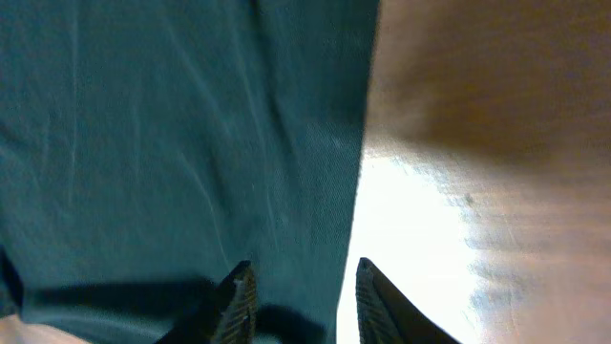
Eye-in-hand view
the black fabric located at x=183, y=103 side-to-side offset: Left 2.8 inches.
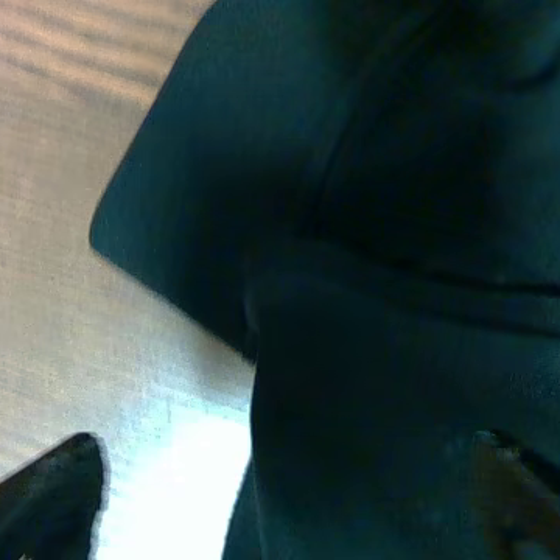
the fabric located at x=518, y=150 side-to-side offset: Right 3.1 inches.
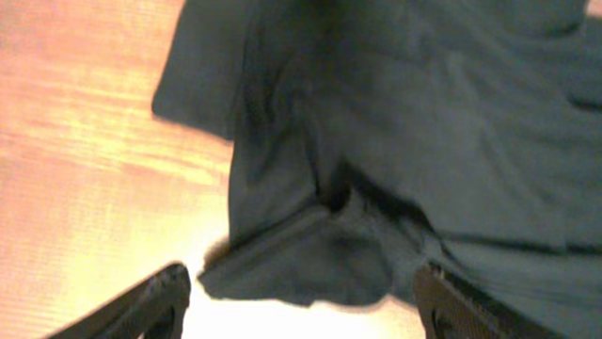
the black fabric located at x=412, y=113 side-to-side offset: Right 3.7 inches.
